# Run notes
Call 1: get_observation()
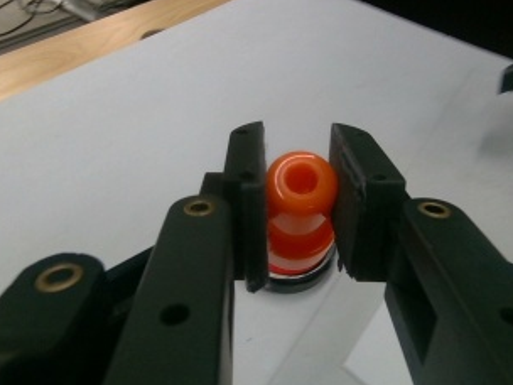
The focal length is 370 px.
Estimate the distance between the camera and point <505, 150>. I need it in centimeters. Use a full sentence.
Point <505, 150> lies at roughly 32.5 cm from the camera.
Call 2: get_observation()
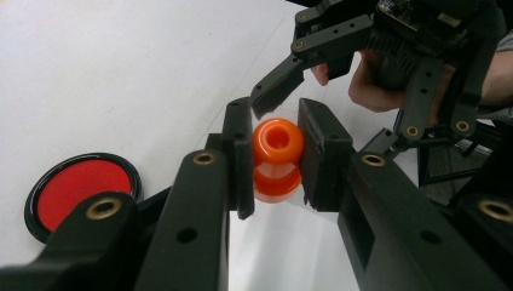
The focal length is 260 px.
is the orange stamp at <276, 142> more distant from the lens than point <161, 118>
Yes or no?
no
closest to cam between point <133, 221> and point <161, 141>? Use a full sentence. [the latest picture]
Comparing point <133, 221> with point <161, 141>, the nearer to the camera is point <133, 221>.
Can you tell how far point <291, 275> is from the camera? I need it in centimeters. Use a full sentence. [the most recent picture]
Along the camera's viewing axis, point <291, 275> is 17.8 cm out.
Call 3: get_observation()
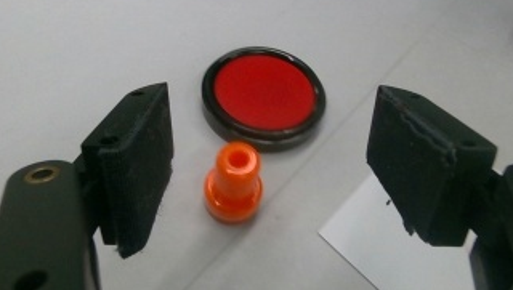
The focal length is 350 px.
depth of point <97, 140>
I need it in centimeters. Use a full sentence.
Point <97, 140> lies at roughly 7.7 cm from the camera.
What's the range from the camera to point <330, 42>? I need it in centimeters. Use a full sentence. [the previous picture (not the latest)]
Judging by eye, point <330, 42> is 15.4 cm from the camera.
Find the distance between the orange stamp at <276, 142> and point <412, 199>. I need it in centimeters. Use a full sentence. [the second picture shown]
The straight-line distance between the orange stamp at <276, 142> and point <412, 199> is 5.4 cm.
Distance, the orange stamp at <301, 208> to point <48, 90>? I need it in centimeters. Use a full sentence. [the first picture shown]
A straight line from the orange stamp at <301, 208> to point <48, 90> would be 30.1 cm long.
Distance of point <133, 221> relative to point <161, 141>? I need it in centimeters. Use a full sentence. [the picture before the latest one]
Point <161, 141> and point <133, 221> sit about 17.3 cm from each other.
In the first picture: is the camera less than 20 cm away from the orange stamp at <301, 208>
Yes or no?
yes
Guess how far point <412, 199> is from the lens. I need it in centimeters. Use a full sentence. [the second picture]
The estimated depth of point <412, 199> from the camera is 6.2 cm.
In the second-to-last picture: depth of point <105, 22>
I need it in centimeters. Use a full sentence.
Point <105, 22> lies at roughly 31.3 cm from the camera.
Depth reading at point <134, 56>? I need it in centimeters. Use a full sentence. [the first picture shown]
The camera is separated from point <134, 56> by 36.0 cm.
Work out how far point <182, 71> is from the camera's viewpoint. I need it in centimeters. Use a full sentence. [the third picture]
Point <182, 71> sits 20.5 cm from the camera.
